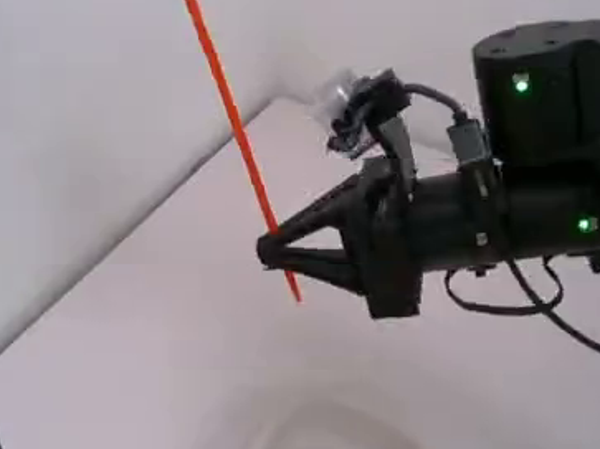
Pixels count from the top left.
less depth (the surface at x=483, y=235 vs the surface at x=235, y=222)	surface at x=483, y=235
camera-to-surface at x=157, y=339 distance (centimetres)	62.6
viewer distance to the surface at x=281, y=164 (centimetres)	89.2
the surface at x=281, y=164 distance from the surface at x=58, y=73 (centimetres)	38.4
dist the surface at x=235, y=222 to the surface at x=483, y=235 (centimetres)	46.8
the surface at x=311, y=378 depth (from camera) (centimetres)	61.3
